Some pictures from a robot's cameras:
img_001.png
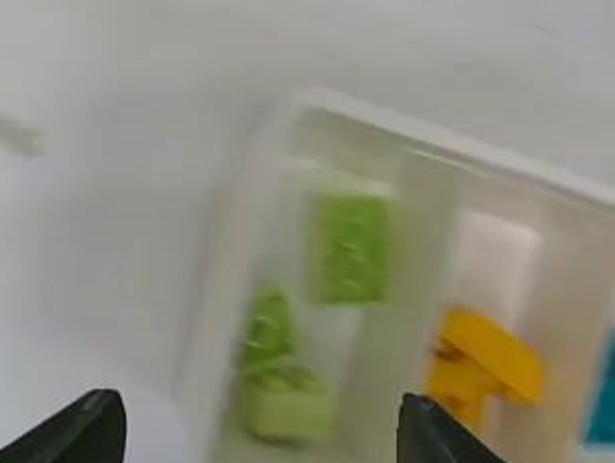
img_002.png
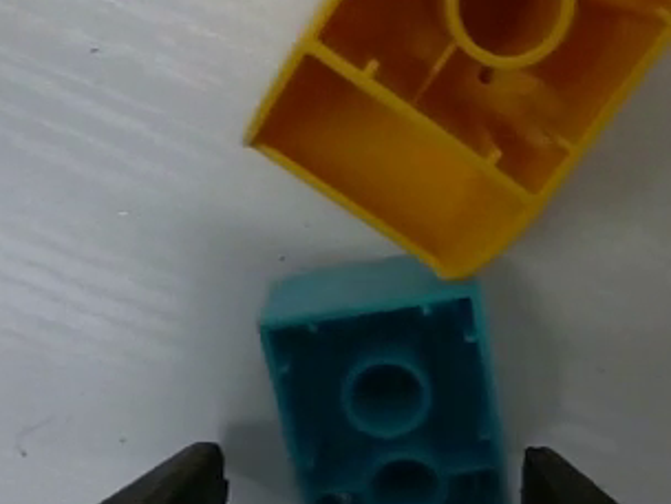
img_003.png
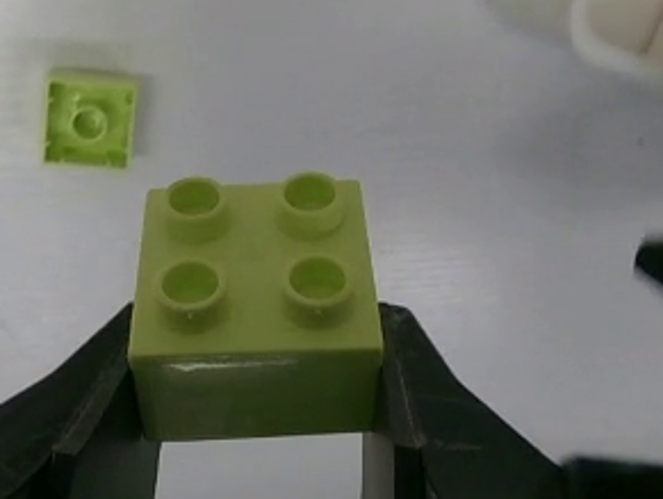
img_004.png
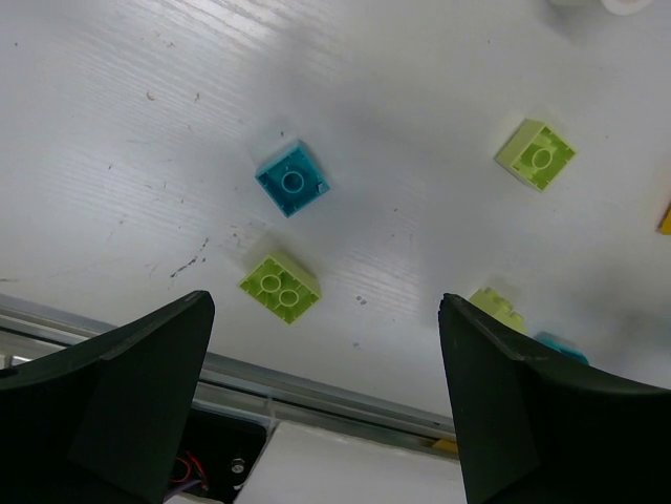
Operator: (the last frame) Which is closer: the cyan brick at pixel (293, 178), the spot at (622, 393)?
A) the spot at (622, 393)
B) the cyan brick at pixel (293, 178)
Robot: A)
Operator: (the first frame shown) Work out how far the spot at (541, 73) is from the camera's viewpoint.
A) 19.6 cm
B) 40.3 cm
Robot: B)
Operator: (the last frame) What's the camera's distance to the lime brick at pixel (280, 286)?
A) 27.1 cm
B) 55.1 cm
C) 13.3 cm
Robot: A)
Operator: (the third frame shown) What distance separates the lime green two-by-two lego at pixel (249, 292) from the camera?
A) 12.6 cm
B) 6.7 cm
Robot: A)
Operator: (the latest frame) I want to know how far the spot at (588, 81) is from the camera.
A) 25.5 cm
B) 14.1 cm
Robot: A)
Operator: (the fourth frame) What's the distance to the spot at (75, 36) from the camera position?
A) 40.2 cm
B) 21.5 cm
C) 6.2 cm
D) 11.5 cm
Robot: B)
